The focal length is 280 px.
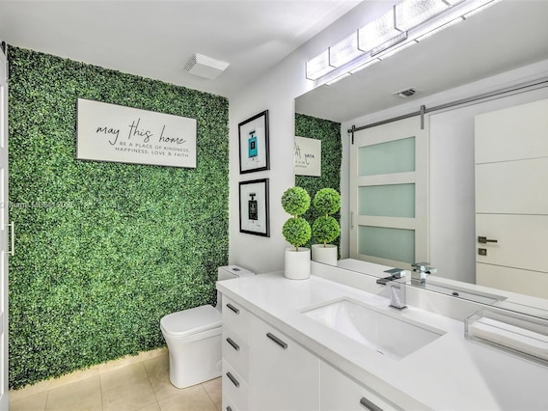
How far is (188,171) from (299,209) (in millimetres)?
1259

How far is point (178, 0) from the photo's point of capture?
144 centimetres

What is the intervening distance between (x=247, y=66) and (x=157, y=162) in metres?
1.08

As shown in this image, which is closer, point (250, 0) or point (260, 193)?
point (250, 0)

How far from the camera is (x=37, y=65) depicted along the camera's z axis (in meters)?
1.86

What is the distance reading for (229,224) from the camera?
9.04 ft

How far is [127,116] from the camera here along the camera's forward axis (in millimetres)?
2193

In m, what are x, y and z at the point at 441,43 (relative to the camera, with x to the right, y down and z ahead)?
(0.72, -0.70, 1.24)

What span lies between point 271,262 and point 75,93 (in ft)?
6.40

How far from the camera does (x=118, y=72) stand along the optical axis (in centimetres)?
216

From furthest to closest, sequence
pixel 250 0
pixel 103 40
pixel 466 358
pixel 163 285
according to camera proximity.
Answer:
pixel 163 285
pixel 103 40
pixel 250 0
pixel 466 358

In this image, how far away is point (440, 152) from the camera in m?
1.23

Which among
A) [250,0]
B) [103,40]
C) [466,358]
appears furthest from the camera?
[103,40]

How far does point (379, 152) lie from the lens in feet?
4.74

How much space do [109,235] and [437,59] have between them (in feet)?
7.75

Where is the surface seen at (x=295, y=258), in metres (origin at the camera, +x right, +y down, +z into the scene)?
(0.13, 0.33, 1.74)

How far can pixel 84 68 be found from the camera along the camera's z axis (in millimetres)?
2032

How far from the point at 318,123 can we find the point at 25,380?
2.64m

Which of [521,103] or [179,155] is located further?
[179,155]

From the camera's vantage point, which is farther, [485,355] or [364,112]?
[364,112]

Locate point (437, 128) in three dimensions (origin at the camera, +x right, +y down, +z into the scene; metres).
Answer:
(0.70, -0.33, 1.24)

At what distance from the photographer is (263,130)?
7.25 feet

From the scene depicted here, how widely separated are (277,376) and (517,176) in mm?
1182
